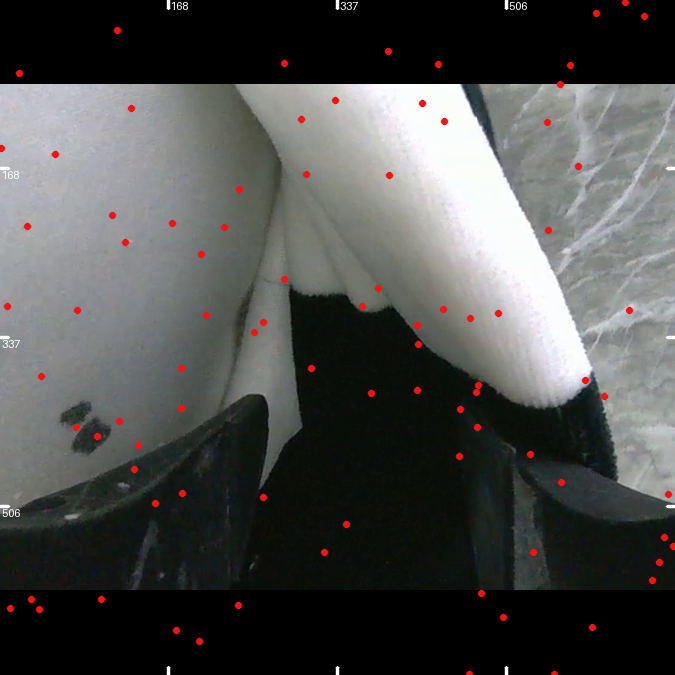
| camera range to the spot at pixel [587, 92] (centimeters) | 20.5 |
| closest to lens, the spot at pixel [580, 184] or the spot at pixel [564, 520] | spot at pixel [564, 520] |
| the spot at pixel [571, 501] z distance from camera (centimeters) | 7.3 |
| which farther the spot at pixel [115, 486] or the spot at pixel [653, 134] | spot at pixel [653, 134] |
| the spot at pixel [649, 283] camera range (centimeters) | 17.8 |
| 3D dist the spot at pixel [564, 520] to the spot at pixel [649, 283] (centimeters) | 14.4 |
